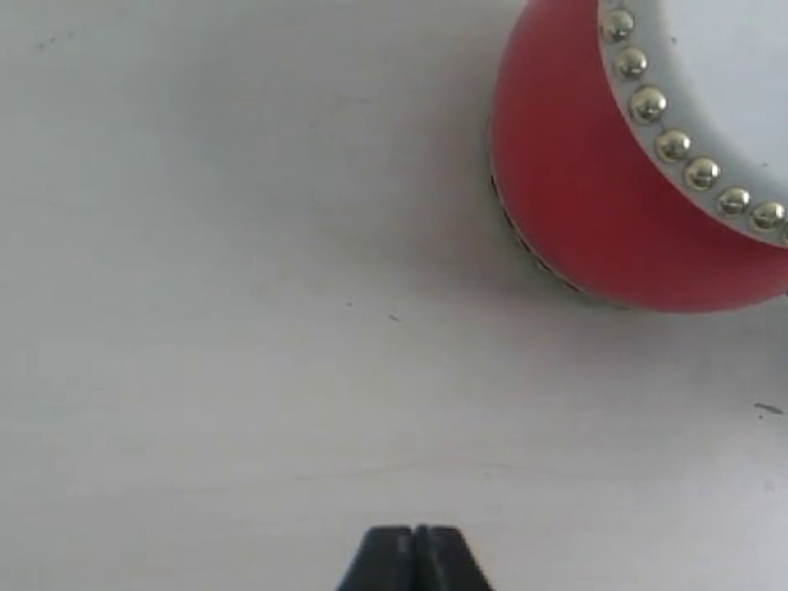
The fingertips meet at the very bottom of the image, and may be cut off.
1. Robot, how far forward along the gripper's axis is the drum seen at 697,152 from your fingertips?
13.3 centimeters
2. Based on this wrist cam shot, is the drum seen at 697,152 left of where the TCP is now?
No
